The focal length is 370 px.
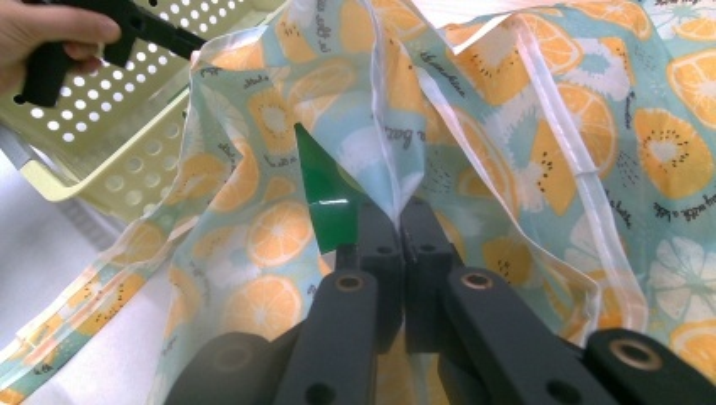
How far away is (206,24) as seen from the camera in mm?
406

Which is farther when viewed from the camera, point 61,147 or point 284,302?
point 61,147

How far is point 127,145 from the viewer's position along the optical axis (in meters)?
0.206

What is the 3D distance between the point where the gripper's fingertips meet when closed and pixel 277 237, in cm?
13.7

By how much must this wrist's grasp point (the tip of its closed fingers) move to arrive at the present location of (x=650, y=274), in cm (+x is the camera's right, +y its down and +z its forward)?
(12.2, 2.6, 5.0)

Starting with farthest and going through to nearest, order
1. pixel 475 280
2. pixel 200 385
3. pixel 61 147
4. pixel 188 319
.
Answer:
pixel 61 147 > pixel 188 319 > pixel 475 280 > pixel 200 385

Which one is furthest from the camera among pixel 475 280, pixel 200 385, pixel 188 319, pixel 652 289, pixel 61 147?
pixel 61 147

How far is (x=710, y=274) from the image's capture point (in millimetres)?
154

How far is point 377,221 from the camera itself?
9.6cm

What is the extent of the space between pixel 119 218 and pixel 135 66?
221 mm

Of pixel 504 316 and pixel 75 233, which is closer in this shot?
pixel 504 316

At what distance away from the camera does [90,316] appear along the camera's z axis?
0.814ft

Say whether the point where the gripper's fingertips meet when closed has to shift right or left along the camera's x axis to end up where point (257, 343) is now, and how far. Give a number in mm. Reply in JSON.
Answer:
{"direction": "left", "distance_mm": 25}

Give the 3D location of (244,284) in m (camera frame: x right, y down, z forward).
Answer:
(-0.070, 0.051, 0.228)

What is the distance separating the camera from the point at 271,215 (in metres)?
0.239

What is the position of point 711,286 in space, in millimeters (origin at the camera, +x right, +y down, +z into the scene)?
(148, 35, 153)

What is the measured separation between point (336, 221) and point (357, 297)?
2.34 inches

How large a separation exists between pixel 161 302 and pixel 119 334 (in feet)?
0.106

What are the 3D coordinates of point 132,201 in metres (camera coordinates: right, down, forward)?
(-0.138, 0.000, 0.225)

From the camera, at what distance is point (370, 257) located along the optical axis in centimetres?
7.9

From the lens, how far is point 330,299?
0.066 m

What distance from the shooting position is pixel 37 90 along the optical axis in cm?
26.5

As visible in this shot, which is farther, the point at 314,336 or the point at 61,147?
the point at 61,147

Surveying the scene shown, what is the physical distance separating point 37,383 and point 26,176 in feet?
0.428

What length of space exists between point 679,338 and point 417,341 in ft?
0.430

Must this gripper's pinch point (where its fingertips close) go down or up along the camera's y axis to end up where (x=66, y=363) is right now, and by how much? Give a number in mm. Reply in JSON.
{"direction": "down", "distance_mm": 97}

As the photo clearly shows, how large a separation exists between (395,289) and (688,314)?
0.487ft
